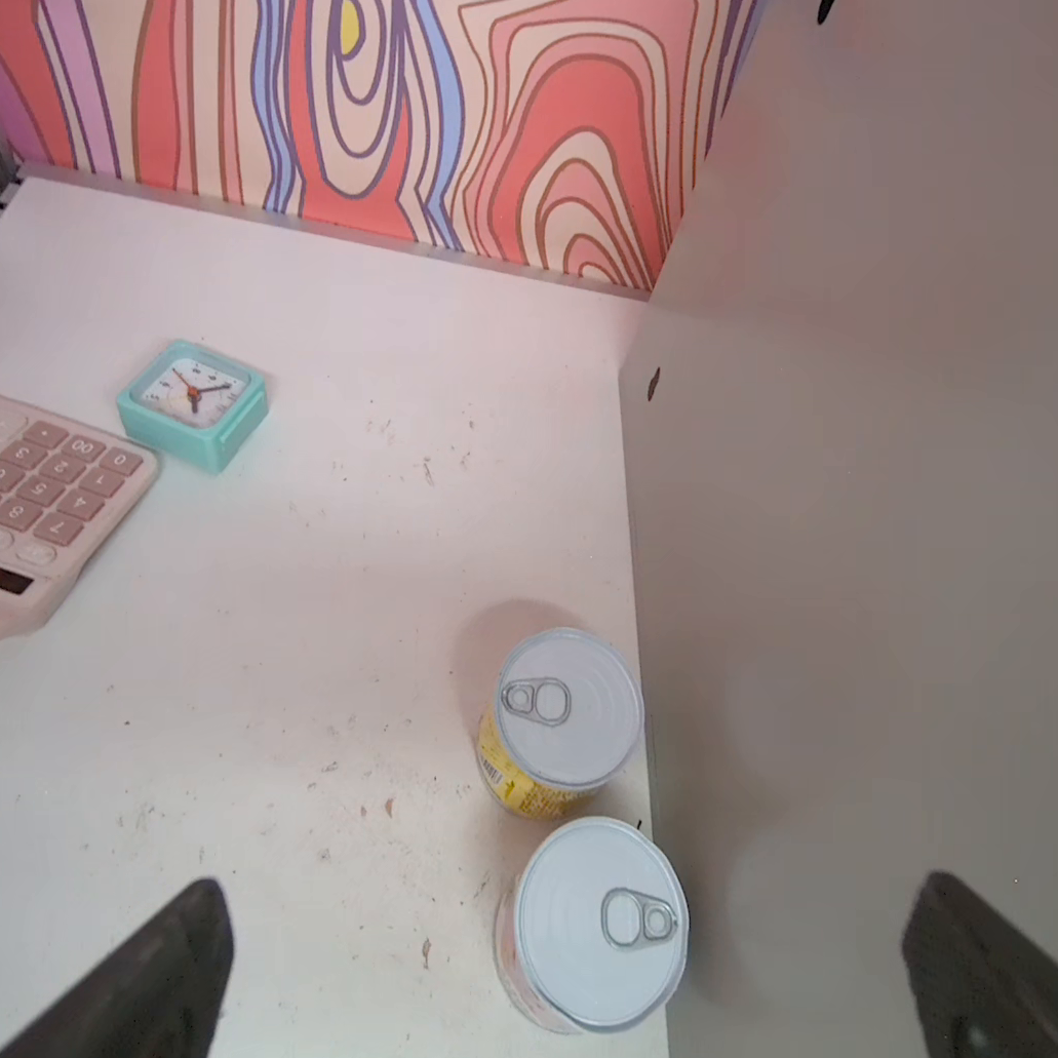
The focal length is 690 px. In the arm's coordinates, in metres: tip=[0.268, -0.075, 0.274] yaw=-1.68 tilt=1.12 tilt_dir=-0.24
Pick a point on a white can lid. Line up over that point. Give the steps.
White can lid: pixel (604, 913)
Where the gripper would land: (399, 1027)
Error right in the image ~ 0.075 m
Error up in the image ~ 0.035 m
Image right, in the arm's axes = (cos(yaw), sin(yaw)) = (cos(-1.68), sin(-1.68)) = (-0.109, -0.994)
Image up, in the arm's axes = (-sin(yaw), cos(yaw)) = (0.994, -0.109)
Move = error right * image right + error up * image up = 0.075 * (-0.109, -0.994) + 0.035 * (0.994, -0.109) = (0.027, -0.078) m
New position = tip + move = (0.268, -0.075) + (0.027, -0.078) = (0.295, -0.153) m
Distance to move = sqrt(0.027**2 + (-0.078)**2) = 0.083 m
Lined up before the move (within 0.02 m)? 0.083 >= 0.02, so no
